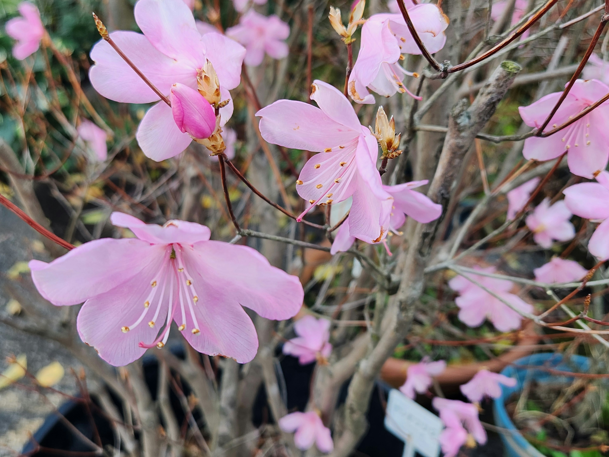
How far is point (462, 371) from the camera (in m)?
0.470
